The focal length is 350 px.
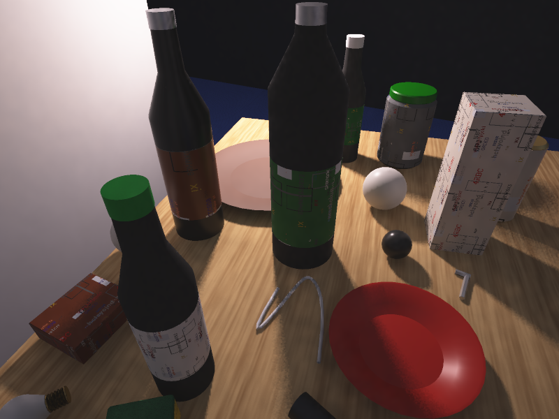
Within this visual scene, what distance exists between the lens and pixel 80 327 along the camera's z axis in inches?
14.87

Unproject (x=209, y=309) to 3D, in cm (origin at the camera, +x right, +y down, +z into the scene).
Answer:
(-8.6, 12.3, 42.9)

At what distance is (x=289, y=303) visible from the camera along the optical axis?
1.428 feet

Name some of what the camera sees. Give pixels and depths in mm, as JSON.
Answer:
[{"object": "bottle", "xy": [183, 136], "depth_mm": 429}, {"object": "jar", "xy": [407, 124], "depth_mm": 633}, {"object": "hex key", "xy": [464, 284], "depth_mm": 448}, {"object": "box", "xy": [480, 169], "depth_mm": 423}]

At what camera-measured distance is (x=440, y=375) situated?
356 mm

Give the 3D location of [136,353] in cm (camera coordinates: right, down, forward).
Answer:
(-15.7, 15.7, 38.4)

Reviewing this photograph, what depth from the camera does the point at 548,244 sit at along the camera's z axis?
1.693ft

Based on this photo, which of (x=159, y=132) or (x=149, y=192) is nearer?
(x=149, y=192)

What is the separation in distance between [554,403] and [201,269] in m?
0.41

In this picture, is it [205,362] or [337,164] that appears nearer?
[205,362]

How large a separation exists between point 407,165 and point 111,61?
0.65 meters

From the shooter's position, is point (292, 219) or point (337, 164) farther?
point (292, 219)

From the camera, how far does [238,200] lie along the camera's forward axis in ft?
1.94

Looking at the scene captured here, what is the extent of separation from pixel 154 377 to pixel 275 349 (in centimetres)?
12.7

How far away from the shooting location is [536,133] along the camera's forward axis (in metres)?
0.39

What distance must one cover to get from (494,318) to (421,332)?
9.6 centimetres

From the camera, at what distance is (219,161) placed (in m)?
0.70

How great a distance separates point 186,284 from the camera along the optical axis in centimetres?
27.4
